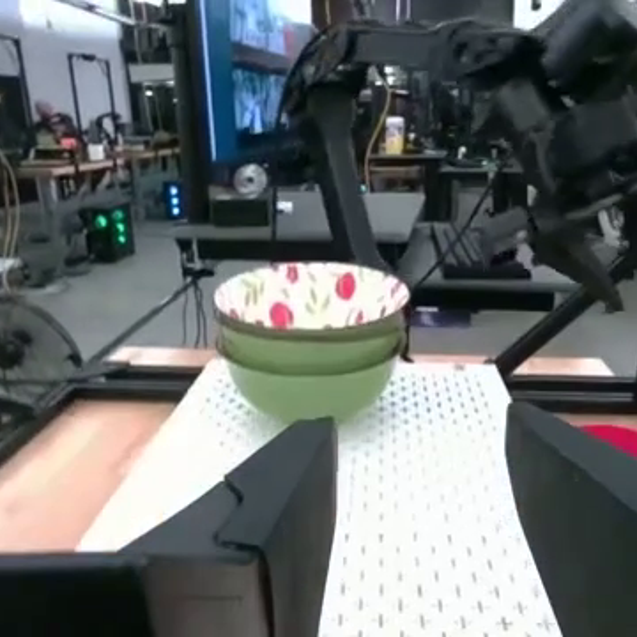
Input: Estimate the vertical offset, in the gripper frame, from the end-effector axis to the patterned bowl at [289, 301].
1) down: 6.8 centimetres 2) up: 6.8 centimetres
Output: 1
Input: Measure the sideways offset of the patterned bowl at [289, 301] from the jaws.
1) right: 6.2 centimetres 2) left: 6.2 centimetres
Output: 2
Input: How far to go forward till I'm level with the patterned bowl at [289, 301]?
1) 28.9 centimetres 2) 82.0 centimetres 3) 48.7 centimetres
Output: 1
